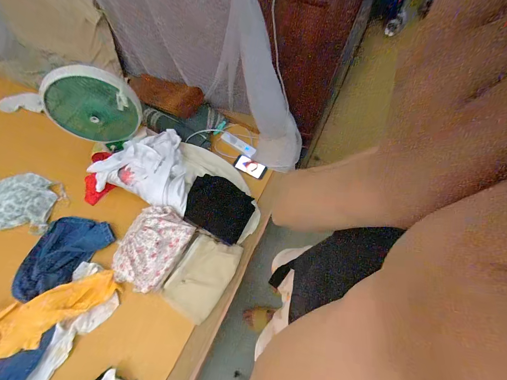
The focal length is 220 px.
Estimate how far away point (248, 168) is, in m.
0.963
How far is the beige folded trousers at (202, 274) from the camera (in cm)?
76.3
